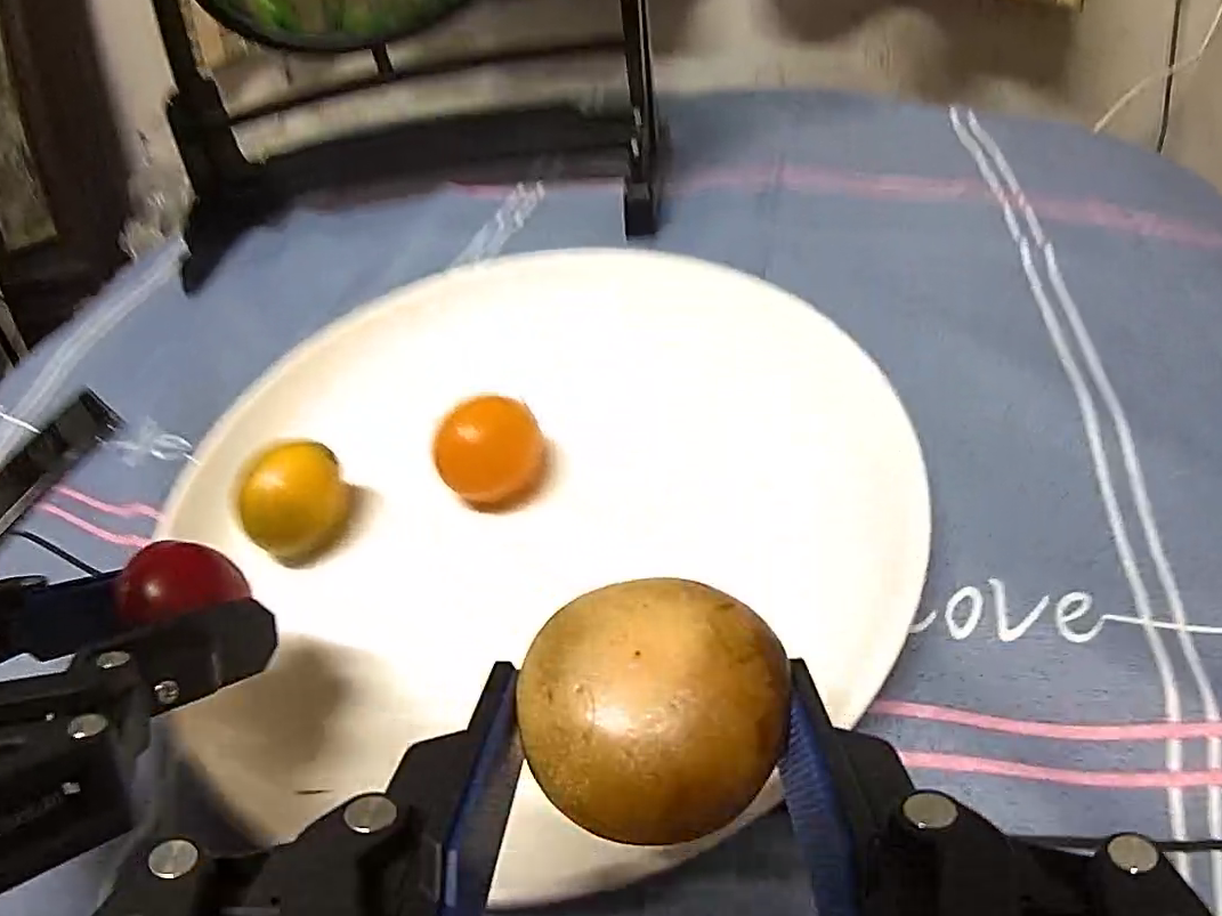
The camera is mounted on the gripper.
Input: To pick up the small orange at column 488, row 444, how wide is it across?
Output: 3.5 cm
Input: Planning a pinch grasp: is the large tan fruit at column 653, row 691 narrower than the 8 cm finger gap?
Output: yep
Input: Any idea how far the phone at column 50, row 454 is from the white oval plate at column 729, row 444?
Output: 37.7 cm
Input: Work out which of the small orange at column 488, row 444 and the large tan fruit at column 653, row 691 is closer to the camera.
Output: the large tan fruit
